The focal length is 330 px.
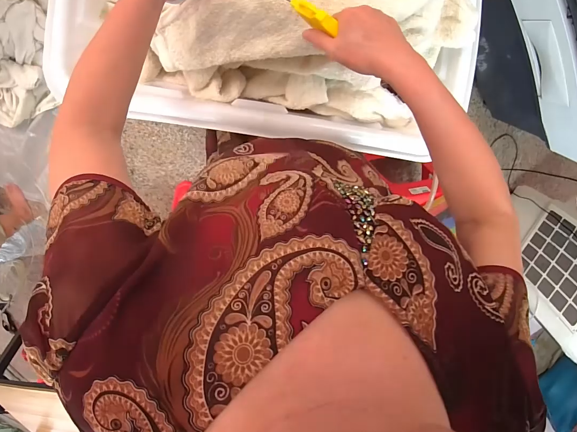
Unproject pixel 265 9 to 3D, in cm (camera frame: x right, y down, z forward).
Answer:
(-2.1, -25.7, 35.2)

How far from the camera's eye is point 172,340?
0.156 meters

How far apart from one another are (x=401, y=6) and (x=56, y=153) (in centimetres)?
43.4

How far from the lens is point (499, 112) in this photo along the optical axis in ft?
4.028

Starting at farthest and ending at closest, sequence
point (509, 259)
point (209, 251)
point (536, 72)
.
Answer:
point (536, 72), point (509, 259), point (209, 251)

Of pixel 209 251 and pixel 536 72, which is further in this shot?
pixel 536 72

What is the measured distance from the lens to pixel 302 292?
199mm

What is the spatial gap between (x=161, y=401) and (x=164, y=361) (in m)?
0.022

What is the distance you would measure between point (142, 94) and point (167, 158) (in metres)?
0.872

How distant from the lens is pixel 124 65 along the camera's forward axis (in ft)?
0.870

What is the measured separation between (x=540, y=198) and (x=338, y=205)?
5.632ft

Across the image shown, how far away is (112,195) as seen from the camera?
0.696 feet

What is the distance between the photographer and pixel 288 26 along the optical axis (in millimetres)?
370

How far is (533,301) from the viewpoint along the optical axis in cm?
109.5

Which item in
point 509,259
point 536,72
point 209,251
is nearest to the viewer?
point 209,251

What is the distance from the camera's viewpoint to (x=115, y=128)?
27.9cm

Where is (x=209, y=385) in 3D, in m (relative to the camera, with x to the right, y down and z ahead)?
(-0.036, 0.086, 0.146)

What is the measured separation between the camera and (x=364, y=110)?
1.742ft

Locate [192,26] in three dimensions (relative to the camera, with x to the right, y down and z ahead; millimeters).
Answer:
(-125, -261, 383)

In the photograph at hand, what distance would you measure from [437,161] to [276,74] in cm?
33.7

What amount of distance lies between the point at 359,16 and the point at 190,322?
11.98 inches

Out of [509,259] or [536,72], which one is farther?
[536,72]
